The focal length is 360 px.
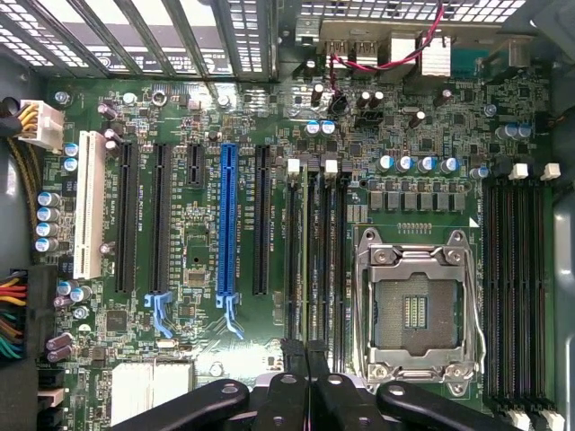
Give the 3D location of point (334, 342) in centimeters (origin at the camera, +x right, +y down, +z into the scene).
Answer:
(3.0, 7.6, 21.9)

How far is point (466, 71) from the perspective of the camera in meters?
0.228

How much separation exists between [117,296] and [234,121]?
0.132 meters

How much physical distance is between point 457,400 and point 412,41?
22.0cm

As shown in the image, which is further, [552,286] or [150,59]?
[552,286]

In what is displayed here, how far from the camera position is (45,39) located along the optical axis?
18.2 centimetres

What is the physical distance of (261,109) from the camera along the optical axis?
226 mm

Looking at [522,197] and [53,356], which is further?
[522,197]

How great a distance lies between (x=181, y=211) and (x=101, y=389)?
0.393 ft

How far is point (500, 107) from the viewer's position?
0.760 ft

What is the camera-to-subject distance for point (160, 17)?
0.162 meters

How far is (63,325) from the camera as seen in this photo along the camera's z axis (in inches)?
8.48

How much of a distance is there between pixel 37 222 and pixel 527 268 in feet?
1.016

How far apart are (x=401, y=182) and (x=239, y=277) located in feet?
0.389

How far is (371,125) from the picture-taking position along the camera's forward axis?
0.744 feet

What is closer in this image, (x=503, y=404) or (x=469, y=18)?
(x=469, y=18)

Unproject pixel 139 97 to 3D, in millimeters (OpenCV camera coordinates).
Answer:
(-94, -78, 224)

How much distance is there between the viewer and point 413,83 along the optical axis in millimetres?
215

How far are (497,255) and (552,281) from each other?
1.63 inches

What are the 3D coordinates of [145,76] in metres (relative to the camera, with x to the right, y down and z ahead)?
(-0.089, -0.090, 0.221)

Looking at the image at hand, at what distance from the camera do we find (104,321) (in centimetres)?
21.7
